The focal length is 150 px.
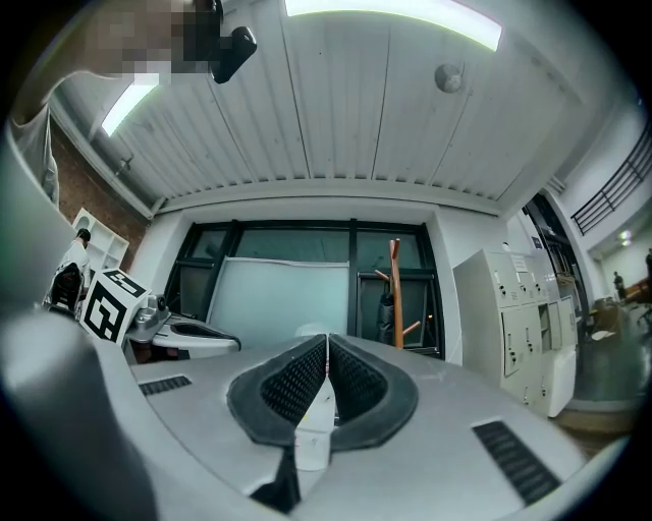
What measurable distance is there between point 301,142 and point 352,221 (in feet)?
3.519

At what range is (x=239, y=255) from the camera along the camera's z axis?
1987 millimetres

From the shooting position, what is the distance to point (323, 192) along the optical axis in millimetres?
1704

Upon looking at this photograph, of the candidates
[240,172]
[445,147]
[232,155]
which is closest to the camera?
[445,147]

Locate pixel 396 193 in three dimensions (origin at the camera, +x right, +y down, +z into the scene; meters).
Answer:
(0.812, -0.757, 1.638)

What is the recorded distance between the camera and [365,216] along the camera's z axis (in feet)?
6.052

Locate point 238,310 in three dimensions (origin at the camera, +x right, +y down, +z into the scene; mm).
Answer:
(-1024, 610, 1582)

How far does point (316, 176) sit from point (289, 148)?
455mm

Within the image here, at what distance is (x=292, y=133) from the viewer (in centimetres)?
123.7

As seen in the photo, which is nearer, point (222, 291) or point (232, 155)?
point (232, 155)

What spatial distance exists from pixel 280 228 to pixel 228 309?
1.256 m

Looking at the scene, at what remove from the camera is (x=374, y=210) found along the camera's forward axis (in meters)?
1.725

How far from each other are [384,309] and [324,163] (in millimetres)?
1603

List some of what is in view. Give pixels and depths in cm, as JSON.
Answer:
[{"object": "dark umbrella", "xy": [385, 315], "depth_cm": 56.3}, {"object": "stand", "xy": [395, 293], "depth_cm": 59.3}]

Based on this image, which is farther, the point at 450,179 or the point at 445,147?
the point at 450,179

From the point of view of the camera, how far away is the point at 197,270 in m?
1.851

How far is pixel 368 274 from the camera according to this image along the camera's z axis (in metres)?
1.560

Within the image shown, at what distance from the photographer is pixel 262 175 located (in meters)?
1.715
